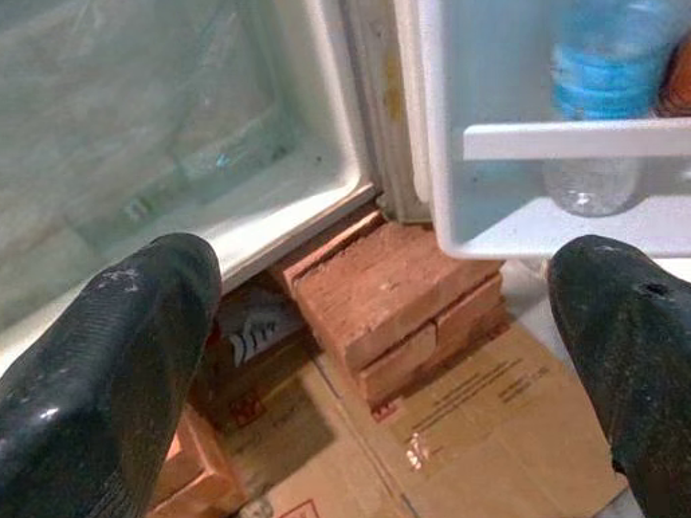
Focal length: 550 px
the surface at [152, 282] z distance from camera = 74 mm
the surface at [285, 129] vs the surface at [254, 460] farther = The surface at [254, 460]
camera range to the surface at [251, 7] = 446 mm
